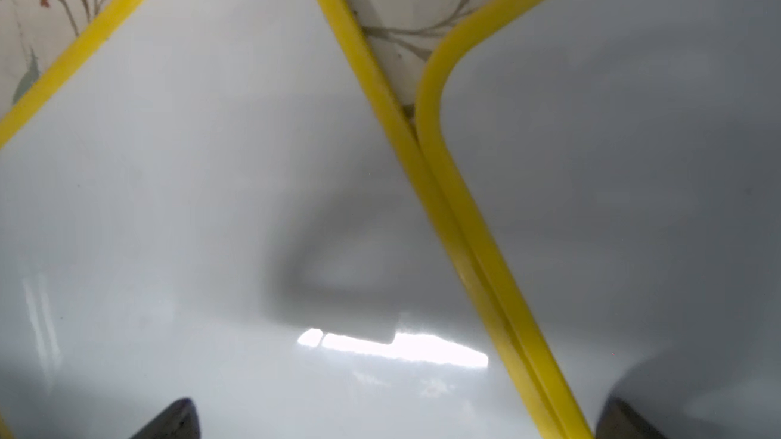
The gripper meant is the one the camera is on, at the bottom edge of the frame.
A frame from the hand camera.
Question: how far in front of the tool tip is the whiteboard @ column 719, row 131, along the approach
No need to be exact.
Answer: 18 mm.

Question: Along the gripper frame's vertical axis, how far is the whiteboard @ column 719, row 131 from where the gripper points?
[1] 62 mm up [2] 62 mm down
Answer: 1

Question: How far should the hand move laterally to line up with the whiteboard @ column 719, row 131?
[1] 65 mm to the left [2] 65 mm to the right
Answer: 2

